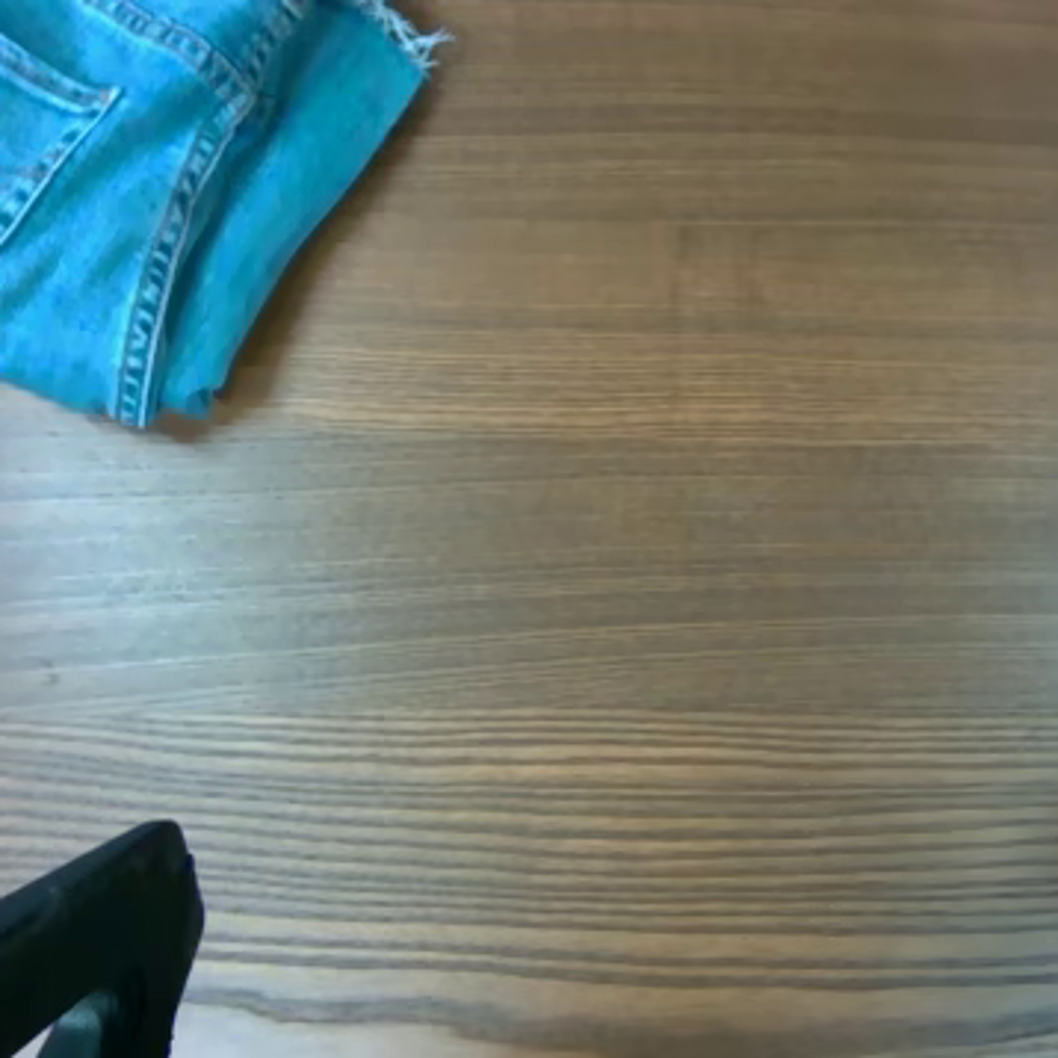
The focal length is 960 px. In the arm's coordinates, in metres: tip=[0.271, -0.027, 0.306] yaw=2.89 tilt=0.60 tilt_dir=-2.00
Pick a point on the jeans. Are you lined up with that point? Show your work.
Jeans: at (39, 175)
Where the gripper would land if lowered vertically: (578, 713)
Offset right in the image ~ -0.199 m
Offset up in the image ~ 0.193 m
Image right, in the arm's axes = (cos(yaw), sin(yaw)) = (cos(2.89), sin(2.89)) = (-0.969, 0.249)
Image up, in the arm's axes = (-sin(yaw), cos(yaw)) = (-0.249, -0.969)
Move = offset right * image right + offset up * image up = -0.199 * (-0.969, 0.249) + 0.193 * (-0.249, -0.969) = (0.145, -0.237) m
Target = tip + move = (0.271, -0.027) + (0.145, -0.237) = (0.416, -0.264) m
Distance to move = sqrt(0.145**2 + (-0.237)**2) = 0.278 m
Lined up (within 0.02 m)? 0.278 >= 0.02, so no
